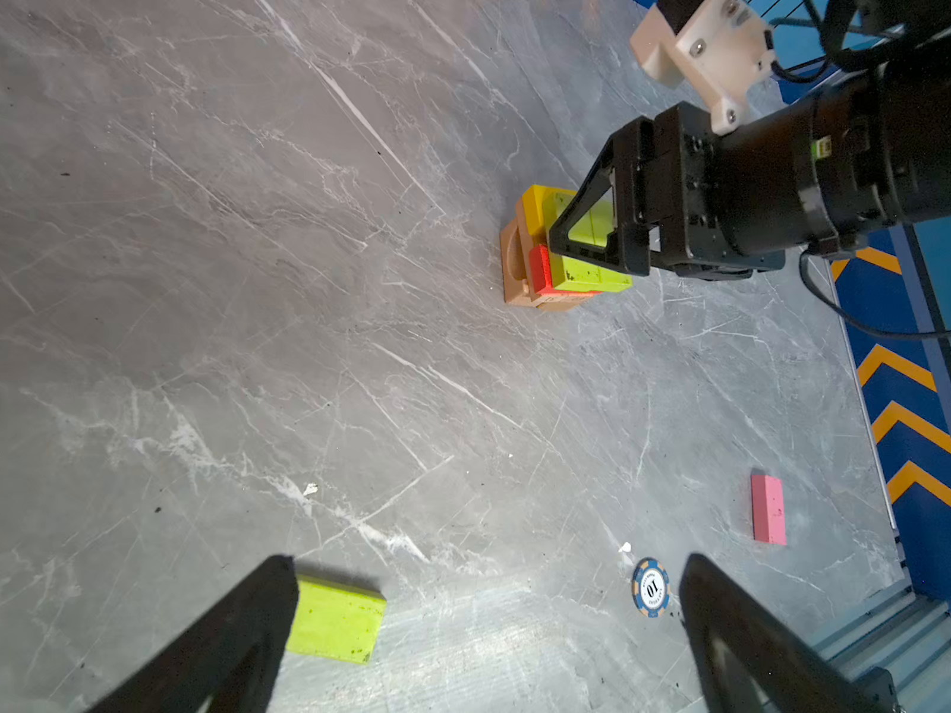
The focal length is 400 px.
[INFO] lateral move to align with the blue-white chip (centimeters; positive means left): -13.7
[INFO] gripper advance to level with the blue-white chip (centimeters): 15.2
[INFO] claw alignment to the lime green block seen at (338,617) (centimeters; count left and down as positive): (8.0, 13.1)
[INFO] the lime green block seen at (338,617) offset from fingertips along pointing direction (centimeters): 7.3
